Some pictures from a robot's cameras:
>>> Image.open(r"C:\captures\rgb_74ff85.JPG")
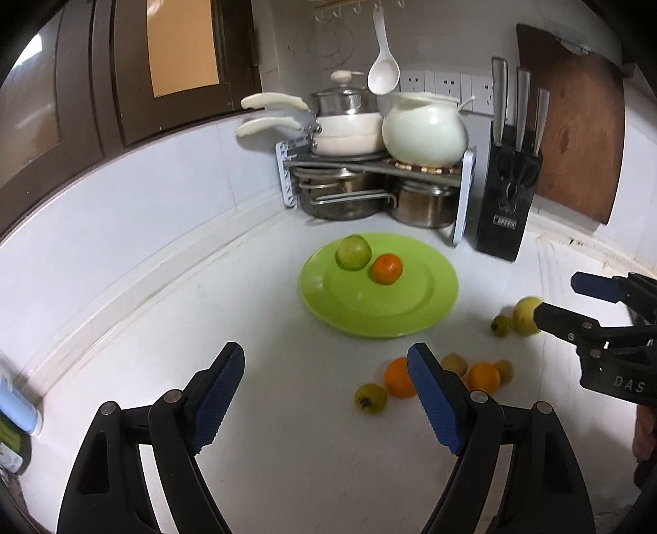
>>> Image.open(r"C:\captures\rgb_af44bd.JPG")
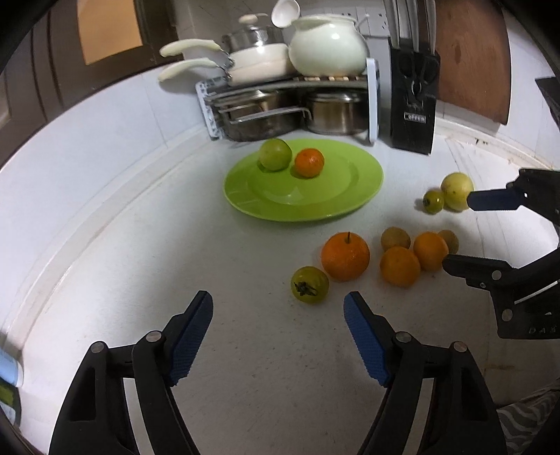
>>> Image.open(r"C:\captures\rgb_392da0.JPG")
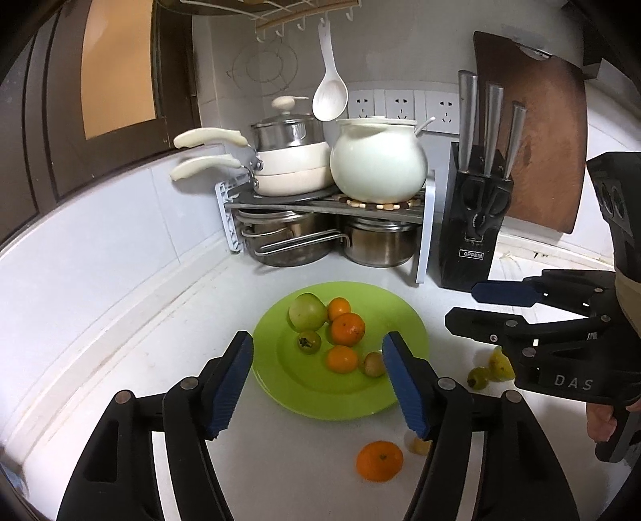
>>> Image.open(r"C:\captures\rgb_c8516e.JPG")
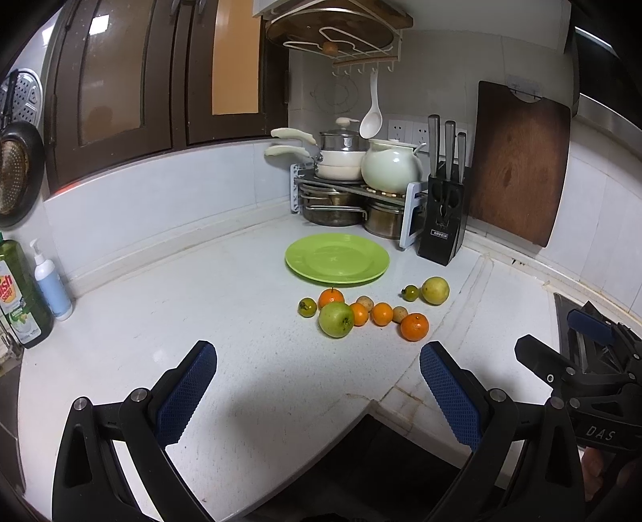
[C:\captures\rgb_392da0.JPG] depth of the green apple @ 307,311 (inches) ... 12.1
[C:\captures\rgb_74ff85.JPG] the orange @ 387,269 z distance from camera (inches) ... 13.0
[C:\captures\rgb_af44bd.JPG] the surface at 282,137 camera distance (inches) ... 17.7
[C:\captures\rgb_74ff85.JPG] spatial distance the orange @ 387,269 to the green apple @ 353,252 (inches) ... 2.2
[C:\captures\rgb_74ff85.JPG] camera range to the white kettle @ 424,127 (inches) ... 12.5
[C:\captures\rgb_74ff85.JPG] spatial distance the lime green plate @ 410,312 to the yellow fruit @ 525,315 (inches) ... 6.0
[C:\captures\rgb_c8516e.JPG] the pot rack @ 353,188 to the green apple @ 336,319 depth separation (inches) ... 11.5
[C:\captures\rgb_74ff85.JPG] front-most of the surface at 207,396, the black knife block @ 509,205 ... surface at 207,396
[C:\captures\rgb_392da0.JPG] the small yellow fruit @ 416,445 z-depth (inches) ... 6.9
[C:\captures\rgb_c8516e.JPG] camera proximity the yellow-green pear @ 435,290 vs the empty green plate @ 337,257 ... yellow-green pear
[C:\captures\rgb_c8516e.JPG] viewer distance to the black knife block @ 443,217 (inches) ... 19.7
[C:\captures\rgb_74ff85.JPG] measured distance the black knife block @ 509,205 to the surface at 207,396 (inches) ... 18.0
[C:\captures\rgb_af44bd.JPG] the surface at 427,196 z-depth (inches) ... 8.1
